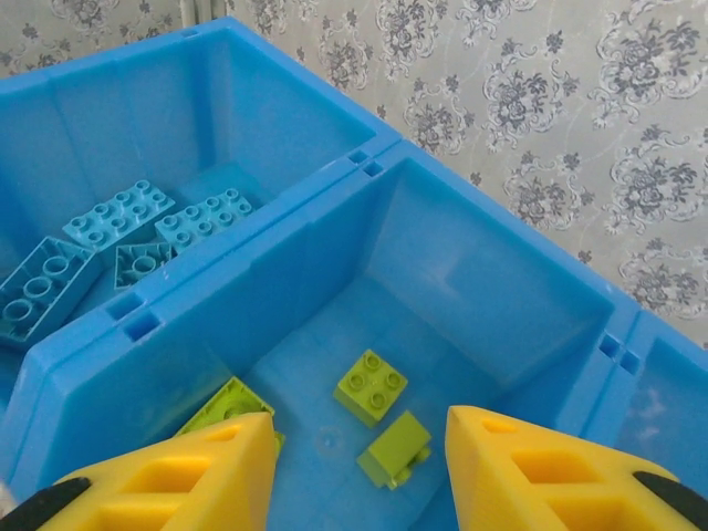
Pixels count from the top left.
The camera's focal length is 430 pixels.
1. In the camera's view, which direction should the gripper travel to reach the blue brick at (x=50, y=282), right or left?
left
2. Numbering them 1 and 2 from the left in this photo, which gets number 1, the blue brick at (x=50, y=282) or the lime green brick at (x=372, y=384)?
the blue brick
